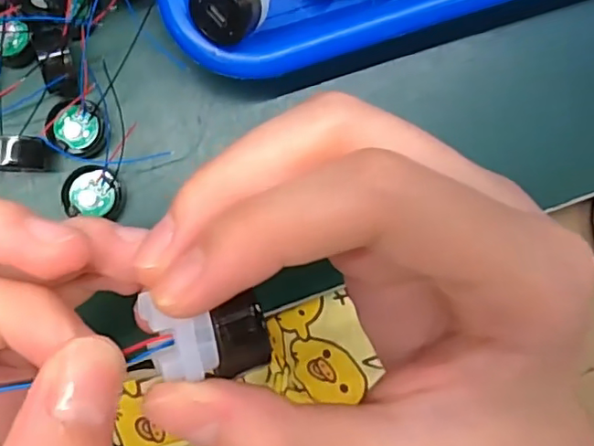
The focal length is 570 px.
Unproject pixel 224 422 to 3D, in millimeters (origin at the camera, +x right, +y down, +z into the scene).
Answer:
(-14, 36, 108)

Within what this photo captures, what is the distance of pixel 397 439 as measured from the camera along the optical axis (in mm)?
120

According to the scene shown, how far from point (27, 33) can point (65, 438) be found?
0.155 m

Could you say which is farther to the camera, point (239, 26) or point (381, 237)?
point (239, 26)

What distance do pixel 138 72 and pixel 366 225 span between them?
5.56 inches

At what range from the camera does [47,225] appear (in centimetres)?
10.8

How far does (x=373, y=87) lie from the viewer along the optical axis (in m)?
0.216

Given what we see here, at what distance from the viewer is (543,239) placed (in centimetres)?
10.9

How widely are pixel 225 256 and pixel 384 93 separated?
139 millimetres

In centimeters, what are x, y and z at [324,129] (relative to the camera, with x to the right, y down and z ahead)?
(0.5, -1.8, 10.9)

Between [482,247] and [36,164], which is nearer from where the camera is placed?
[482,247]

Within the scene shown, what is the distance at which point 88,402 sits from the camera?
9.8 centimetres

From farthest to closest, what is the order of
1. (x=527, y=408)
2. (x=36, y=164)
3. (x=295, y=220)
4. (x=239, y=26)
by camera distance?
(x=36, y=164)
(x=239, y=26)
(x=527, y=408)
(x=295, y=220)

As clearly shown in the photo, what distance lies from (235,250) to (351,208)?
0.068 ft

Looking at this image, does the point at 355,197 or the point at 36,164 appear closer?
the point at 355,197

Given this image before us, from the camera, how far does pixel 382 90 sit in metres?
0.216

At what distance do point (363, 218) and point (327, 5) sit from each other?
0.141 m

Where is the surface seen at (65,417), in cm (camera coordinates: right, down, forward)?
(-3.9, 3.2, 9.5)

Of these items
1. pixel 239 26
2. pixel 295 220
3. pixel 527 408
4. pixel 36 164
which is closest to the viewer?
pixel 295 220

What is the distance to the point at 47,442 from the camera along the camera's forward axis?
0.093 m

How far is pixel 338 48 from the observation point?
0.188 m

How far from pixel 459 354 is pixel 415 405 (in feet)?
0.045

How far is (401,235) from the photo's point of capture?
99 millimetres
